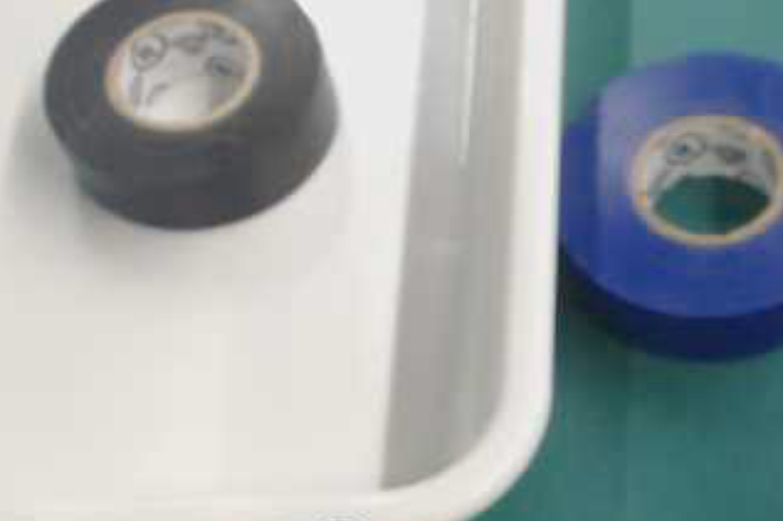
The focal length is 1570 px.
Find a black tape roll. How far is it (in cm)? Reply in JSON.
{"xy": [188, 92], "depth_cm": 39.3}
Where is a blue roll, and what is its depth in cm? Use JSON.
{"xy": [737, 290], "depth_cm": 34.3}
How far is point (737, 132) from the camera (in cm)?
36.5
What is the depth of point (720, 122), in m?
0.37
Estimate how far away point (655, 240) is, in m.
0.35
